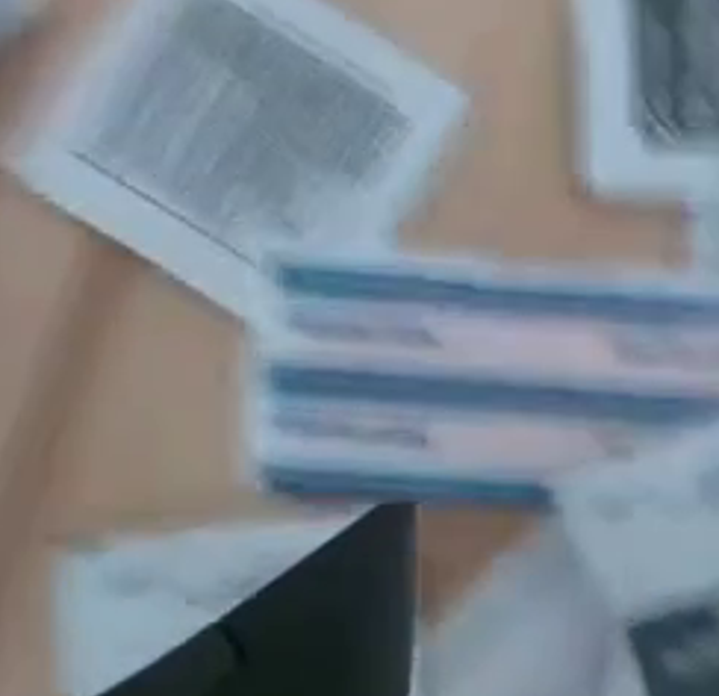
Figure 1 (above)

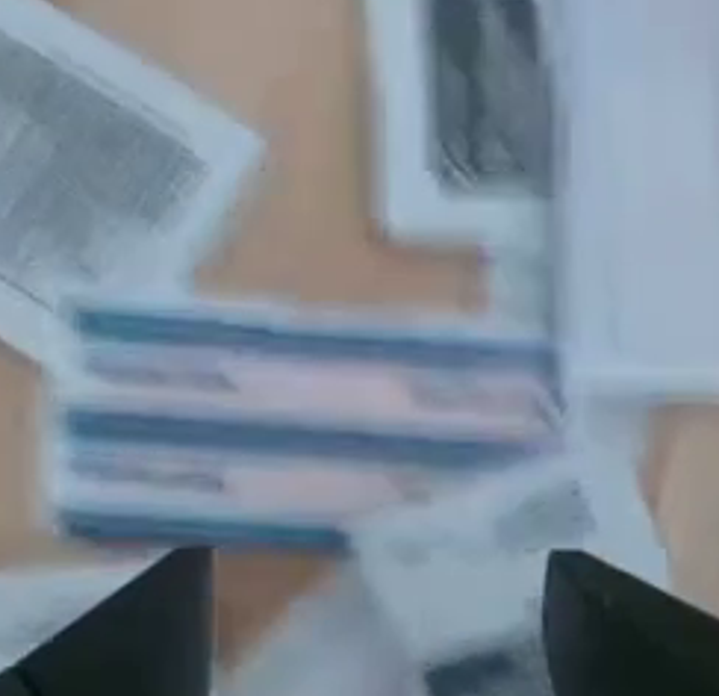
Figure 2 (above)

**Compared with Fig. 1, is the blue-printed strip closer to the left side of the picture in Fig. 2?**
yes

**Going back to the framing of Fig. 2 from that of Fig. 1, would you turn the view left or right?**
right

